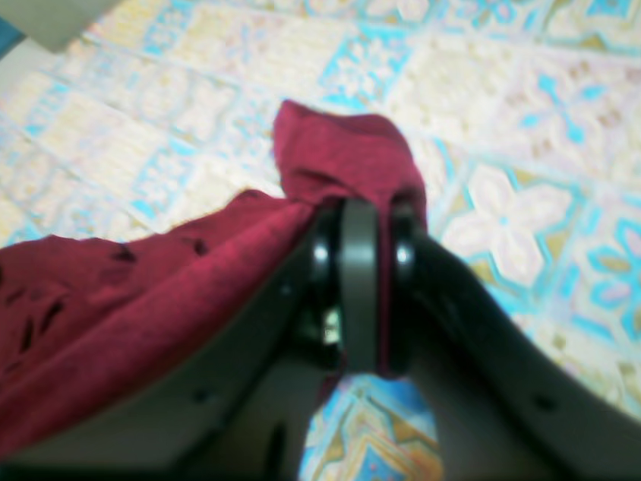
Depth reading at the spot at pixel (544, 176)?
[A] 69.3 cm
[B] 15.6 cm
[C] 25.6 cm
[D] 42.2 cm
[C] 25.6 cm

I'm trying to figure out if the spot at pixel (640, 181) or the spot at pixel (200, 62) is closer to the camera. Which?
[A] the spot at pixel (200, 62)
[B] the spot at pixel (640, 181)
[B] the spot at pixel (640, 181)

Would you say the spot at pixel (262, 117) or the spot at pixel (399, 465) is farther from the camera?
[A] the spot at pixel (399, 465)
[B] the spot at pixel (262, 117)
[B] the spot at pixel (262, 117)

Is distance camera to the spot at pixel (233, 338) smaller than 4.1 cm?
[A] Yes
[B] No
[B] No

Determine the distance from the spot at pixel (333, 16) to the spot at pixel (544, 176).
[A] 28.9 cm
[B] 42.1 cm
[A] 28.9 cm

